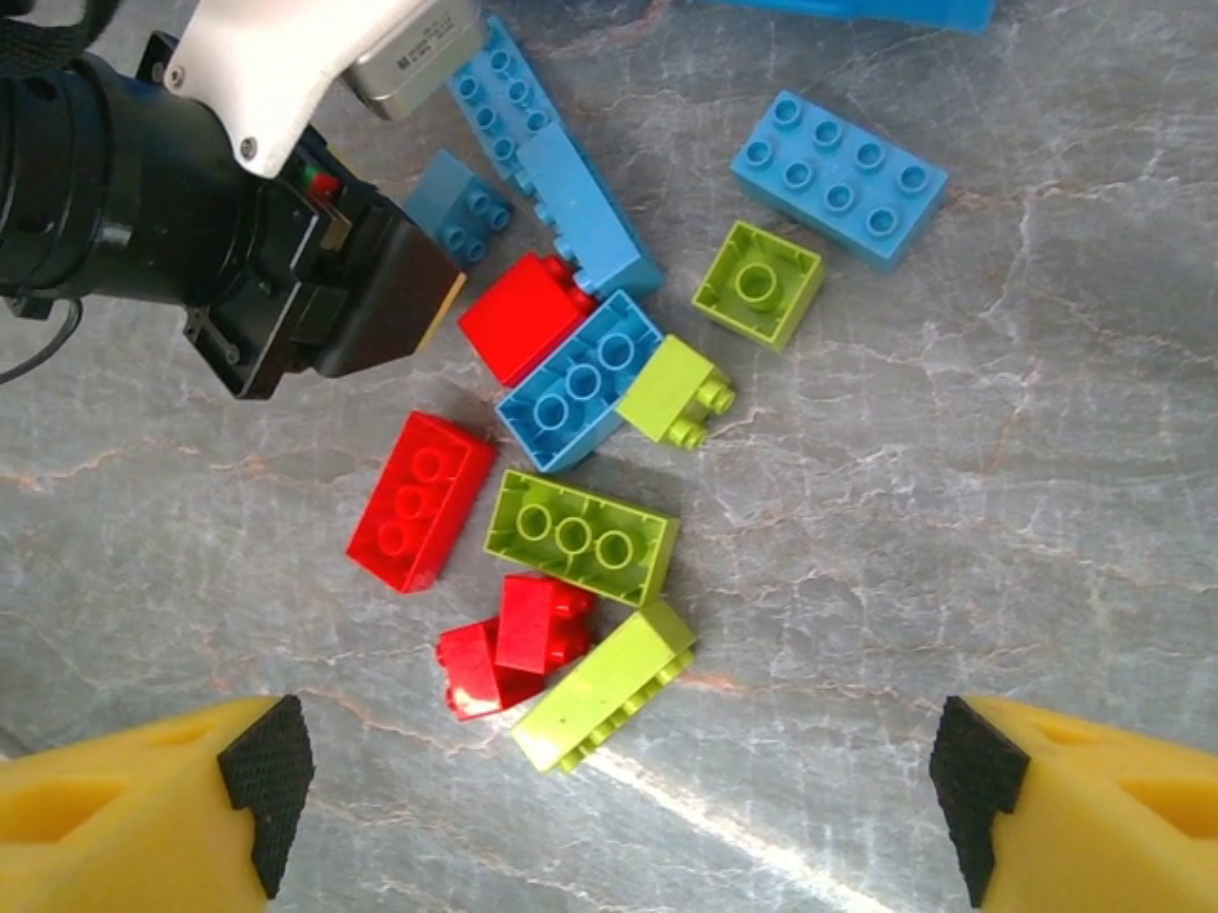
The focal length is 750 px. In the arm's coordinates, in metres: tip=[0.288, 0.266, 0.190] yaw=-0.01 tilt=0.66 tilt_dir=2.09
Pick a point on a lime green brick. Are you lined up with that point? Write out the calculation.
Lime green brick: at (644, 655)
Where the gripper would land, going straight down: (805, 601)
Gap right in the picture ≈ -0.047 m
Gap up in the picture ≈ -0.015 m
Picture right, in the arm's axes = (cos(yaw), sin(yaw)) = (cos(-0.01), sin(-0.01)) = (1.000, -0.010)
Picture up, in the arm's axes = (-sin(yaw), cos(yaw)) = (0.010, 1.000)
Move = gap right * picture right + gap up * picture up = -0.047 * (1.000, -0.010) + (-0.015) * (0.010, 1.000) = (-0.047, -0.015) m
Goal = tip + move = (0.288, 0.266) + (-0.047, -0.015) = (0.241, 0.251) m
Distance to move = sqrt((-0.047)^2 + (-0.015)^2) = 0.049 m
Lined up (within 0.02 m)? 0.049 >= 0.02, so no
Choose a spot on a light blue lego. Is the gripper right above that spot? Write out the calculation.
Light blue lego: at (826, 172)
Where the gripper would land, going straight down: (805, 601)
Gap right in the picture ≈ 0.015 m
Gap up in the picture ≈ 0.141 m
Picture right, in the arm's axes = (cos(yaw), sin(yaw)) = (cos(-0.01), sin(-0.01)) = (1.000, -0.010)
Picture up, in the arm's axes = (-sin(yaw), cos(yaw)) = (0.010, 1.000)
Move = gap right * picture right + gap up * picture up = 0.015 * (1.000, -0.010) + 0.141 * (0.010, 1.000) = (0.016, 0.141) m
Goal = tip + move = (0.288, 0.266) + (0.016, 0.141) = (0.304, 0.407) m
Distance to move = sqrt(0.016^2 + 0.141^2) = 0.142 m
Lined up (within 0.02 m)? 0.142 >= 0.02, so no
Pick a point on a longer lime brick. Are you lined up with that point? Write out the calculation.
Longer lime brick: at (590, 541)
Where the gripper would land, going straight down: (805, 601)
Gap right in the picture ≈ -0.069 m
Gap up in the picture ≈ 0.020 m
Picture right, in the arm's axes = (cos(yaw), sin(yaw)) = (cos(-0.01), sin(-0.01)) = (1.000, -0.010)
Picture up, in the arm's axes = (-sin(yaw), cos(yaw)) = (0.010, 1.000)
Move = gap right * picture right + gap up * picture up = -0.069 * (1.000, -0.010) + 0.020 * (0.010, 1.000) = (-0.069, 0.021) m
Goal = tip + move = (0.288, 0.266) + (-0.069, 0.021) = (0.219, 0.287) m
Distance to move = sqrt((-0.069)^2 + 0.021^2) = 0.072 m
Lined up (within 0.02 m)? 0.072 >= 0.02, so no
